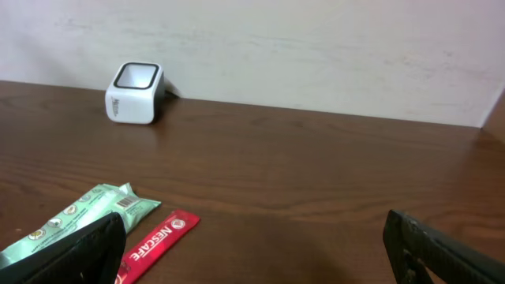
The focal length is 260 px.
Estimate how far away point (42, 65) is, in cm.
58.8
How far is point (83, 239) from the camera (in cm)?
7.3
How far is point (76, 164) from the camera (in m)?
0.374
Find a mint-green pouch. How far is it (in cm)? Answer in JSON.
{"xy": [109, 198], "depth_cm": 29.1}
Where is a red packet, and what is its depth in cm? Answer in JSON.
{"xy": [139, 259], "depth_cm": 24.6}
